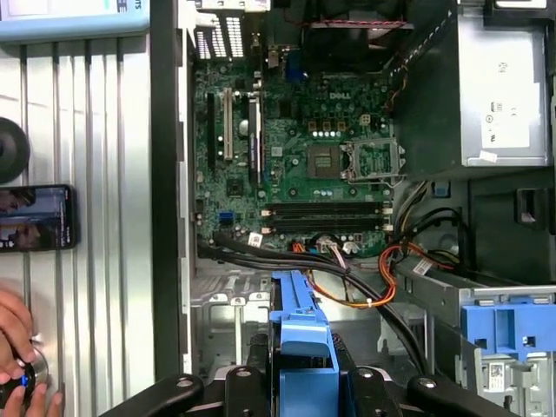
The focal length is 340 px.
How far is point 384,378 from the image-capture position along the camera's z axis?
0.111 m

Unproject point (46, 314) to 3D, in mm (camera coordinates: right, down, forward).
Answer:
(-292, 128, 428)

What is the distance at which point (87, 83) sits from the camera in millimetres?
432

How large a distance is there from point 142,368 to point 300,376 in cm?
39.4

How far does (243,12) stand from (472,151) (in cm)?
24.2

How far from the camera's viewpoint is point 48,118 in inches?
16.88

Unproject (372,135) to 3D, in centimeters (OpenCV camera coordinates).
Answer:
(11.9, -9.6, 43.2)

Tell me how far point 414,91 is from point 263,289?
0.271 meters

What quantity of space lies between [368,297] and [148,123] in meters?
0.338

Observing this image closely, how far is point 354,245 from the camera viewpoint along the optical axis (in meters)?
0.419

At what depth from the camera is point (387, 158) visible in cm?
43.3

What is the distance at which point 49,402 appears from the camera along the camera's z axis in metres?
0.415

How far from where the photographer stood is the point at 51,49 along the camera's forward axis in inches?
16.89

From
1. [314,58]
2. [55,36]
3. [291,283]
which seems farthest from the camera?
[55,36]

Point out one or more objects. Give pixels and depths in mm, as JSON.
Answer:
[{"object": "phone", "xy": [35, 217], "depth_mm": 416}, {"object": "grey power supply", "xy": [505, 86], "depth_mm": 295}, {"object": "motherboard", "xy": [304, 147], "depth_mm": 429}, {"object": "bracket", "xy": [299, 342], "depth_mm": 120}]

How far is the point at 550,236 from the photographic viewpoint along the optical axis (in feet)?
1.019

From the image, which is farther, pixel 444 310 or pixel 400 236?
pixel 400 236

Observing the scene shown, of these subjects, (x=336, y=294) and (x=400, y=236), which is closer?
(x=400, y=236)
